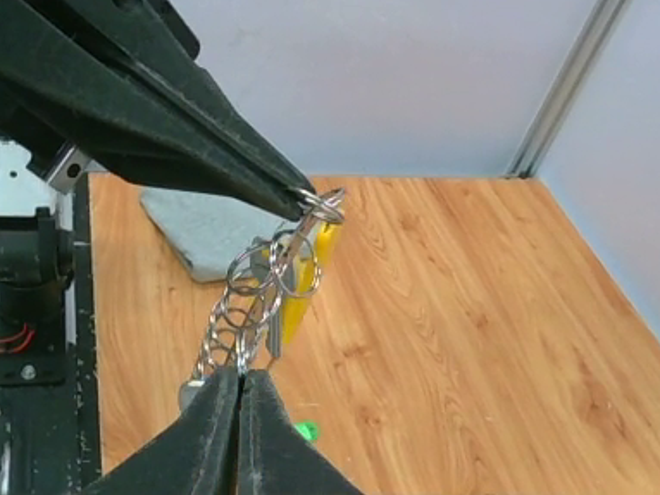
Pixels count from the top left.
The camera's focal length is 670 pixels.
Range to the point at (566, 69)?
Around 105.7 centimeters
Range to the point at (624, 492)?
Around 70.7 centimeters
Range to the point at (85, 461)?
Around 58.3 centimeters
